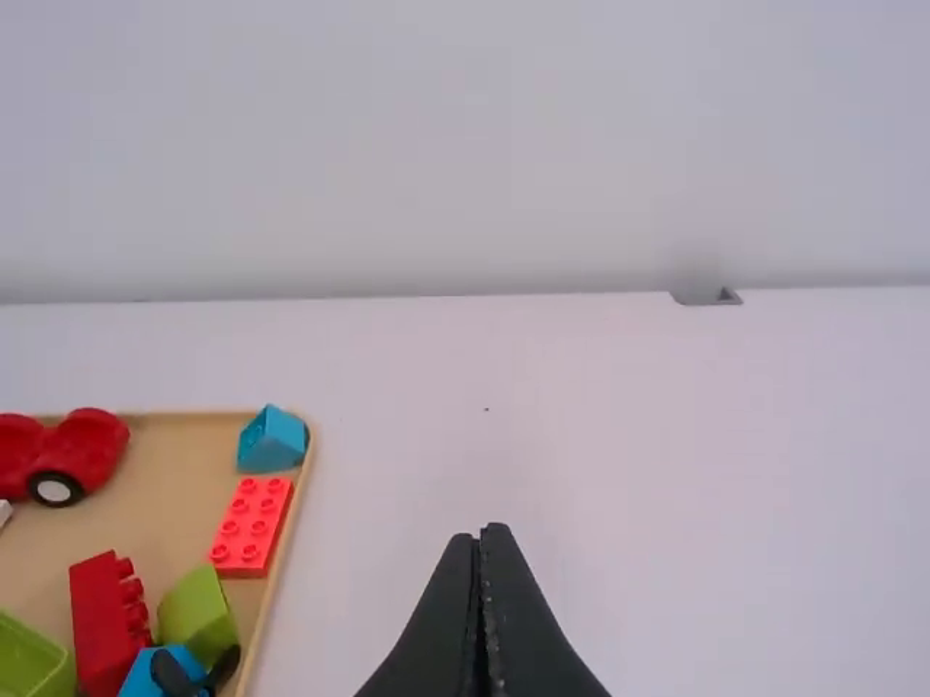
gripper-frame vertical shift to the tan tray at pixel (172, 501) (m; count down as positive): 0.157
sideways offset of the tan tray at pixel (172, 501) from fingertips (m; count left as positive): 0.185
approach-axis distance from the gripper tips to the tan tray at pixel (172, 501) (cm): 19.6
